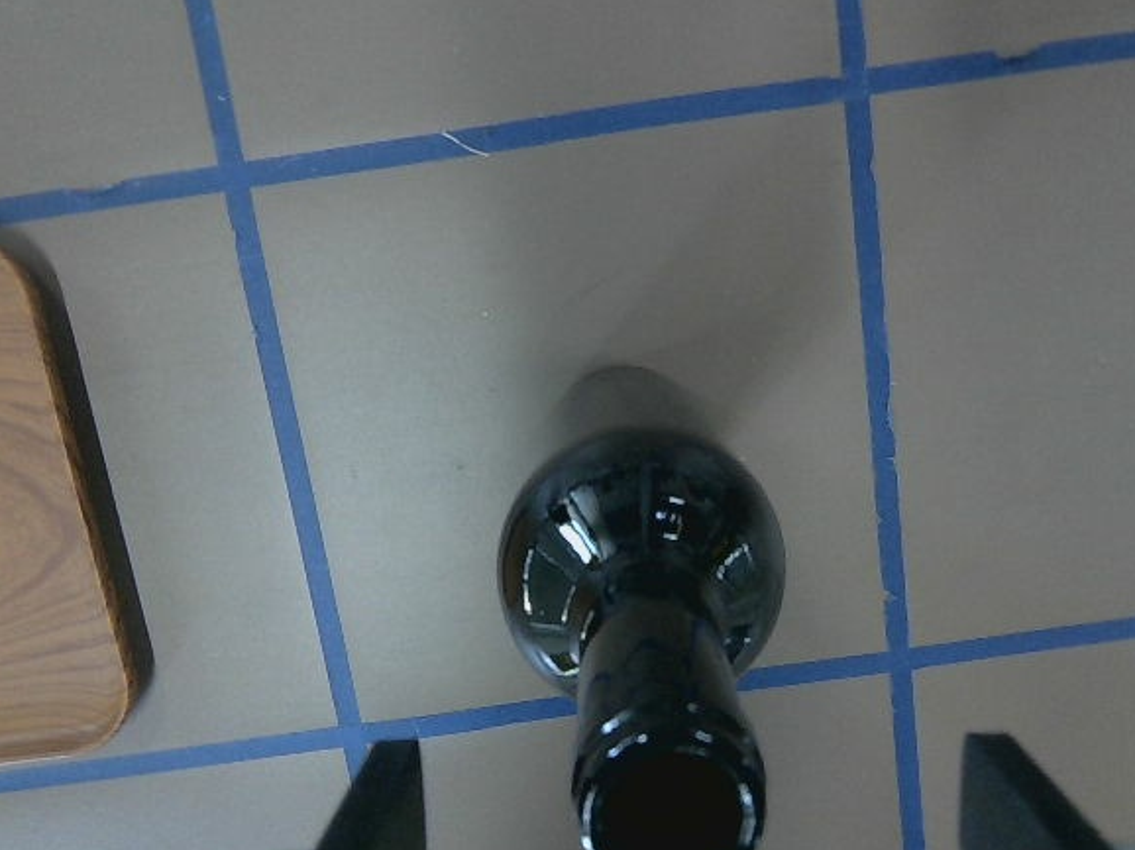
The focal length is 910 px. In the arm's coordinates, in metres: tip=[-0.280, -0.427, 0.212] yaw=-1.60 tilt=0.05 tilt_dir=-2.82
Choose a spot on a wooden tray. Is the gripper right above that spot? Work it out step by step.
Wooden tray: at (57, 676)
Going straight down, the gripper lands at: (686, 761)
Error right in the image ~ -0.253 m
Error up in the image ~ -0.074 m, after correcting for the viewing angle (in raw pixels, the point is above the landing spot)
Image right, in the arm's axes = (cos(yaw), sin(yaw)) = (cos(-1.60), sin(-1.60)) = (-0.029, -1.000)
Image up, in the arm's axes = (-sin(yaw), cos(yaw)) = (1.000, -0.029)
Move = error right * image right + error up * image up = -0.253 * (-0.029, -1.000) + (-0.074) * (1.000, -0.029) = (-0.067, 0.255) m
Target = tip + move = (-0.280, -0.427) + (-0.067, 0.255) = (-0.347, -0.172) m
Length of the move = sqrt((-0.067)**2 + 0.255**2) = 0.264 m
Lined up (within 0.02 m)? 0.264 >= 0.02, so no
